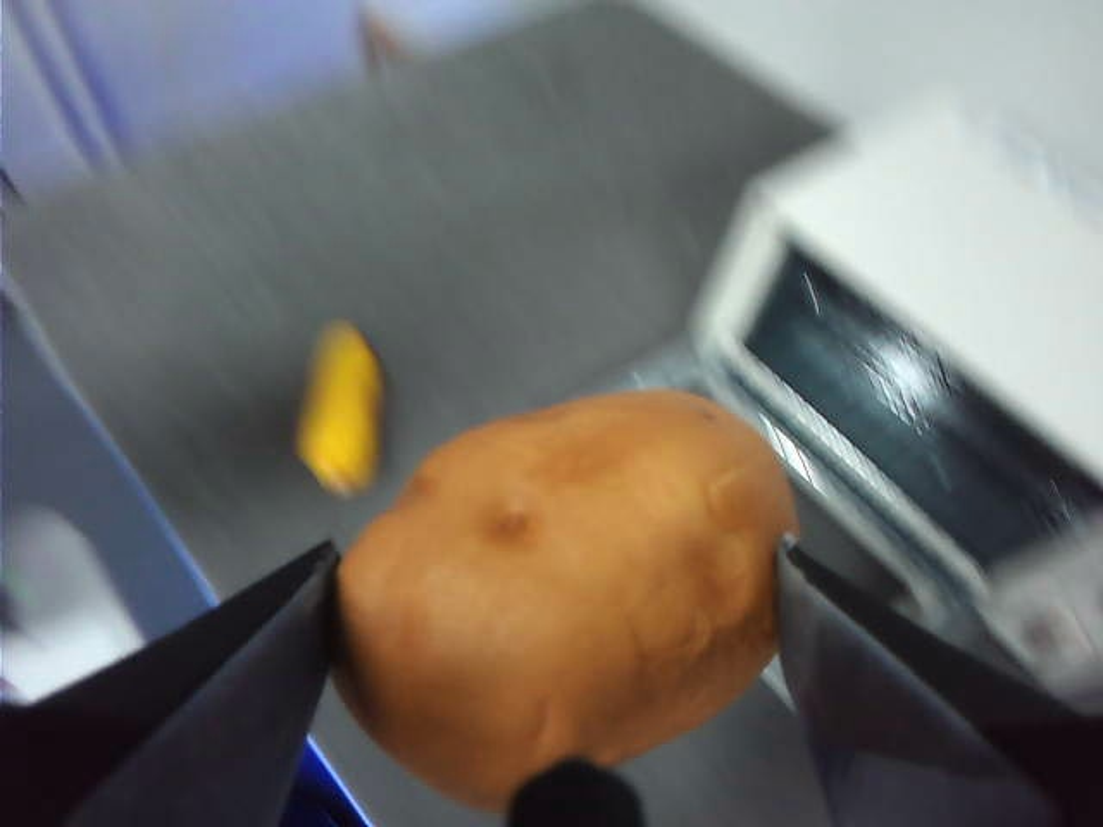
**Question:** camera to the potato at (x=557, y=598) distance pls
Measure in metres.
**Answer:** Roughly 0.103 m.

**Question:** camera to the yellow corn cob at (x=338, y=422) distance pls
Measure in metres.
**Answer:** Roughly 0.564 m.

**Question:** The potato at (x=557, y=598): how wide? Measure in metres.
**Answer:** I'd put it at 0.081 m.

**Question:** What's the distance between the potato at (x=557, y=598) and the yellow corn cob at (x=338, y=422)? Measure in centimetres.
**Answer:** I get 48.9 cm.

